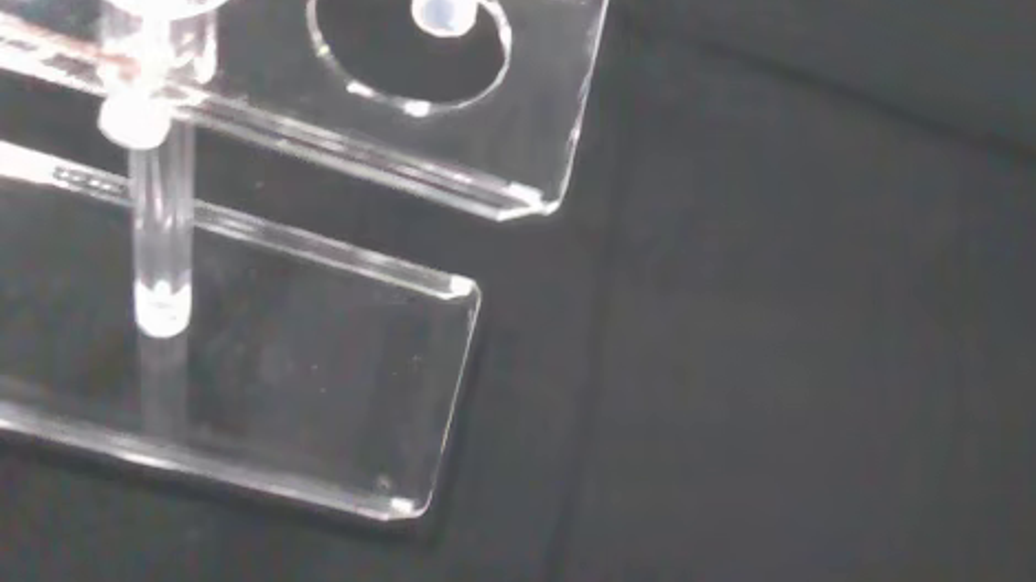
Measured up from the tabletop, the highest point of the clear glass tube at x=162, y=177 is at 11 cm.
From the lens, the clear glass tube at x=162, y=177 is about 38 cm away.
